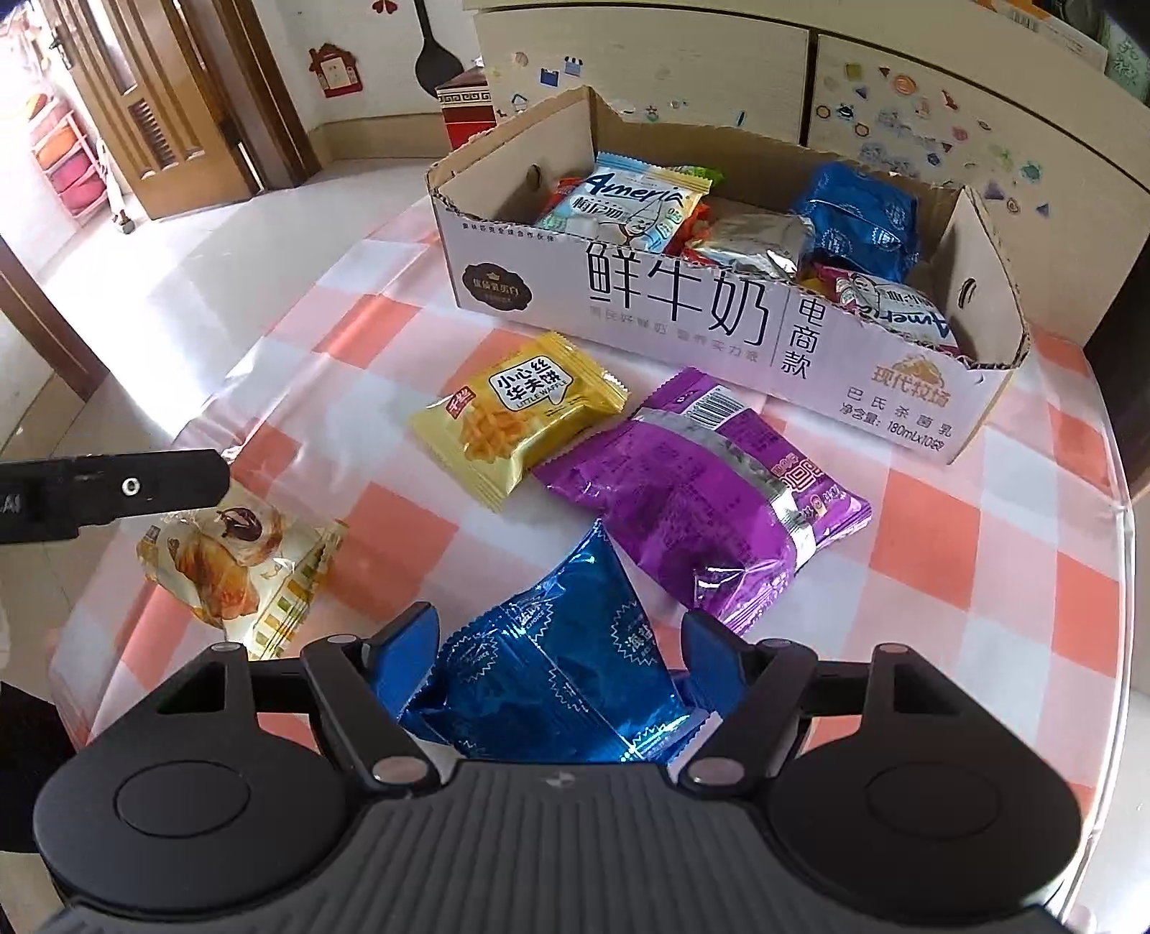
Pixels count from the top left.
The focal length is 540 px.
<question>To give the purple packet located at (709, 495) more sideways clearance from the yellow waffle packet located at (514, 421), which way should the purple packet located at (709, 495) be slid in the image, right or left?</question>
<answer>right</answer>
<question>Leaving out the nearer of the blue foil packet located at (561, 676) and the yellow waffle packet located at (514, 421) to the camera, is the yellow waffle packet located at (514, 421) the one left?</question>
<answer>yes</answer>
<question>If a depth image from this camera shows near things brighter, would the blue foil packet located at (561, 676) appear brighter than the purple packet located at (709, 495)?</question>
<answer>yes</answer>
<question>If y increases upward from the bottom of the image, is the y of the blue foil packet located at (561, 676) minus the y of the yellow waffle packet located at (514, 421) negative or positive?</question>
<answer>negative</answer>
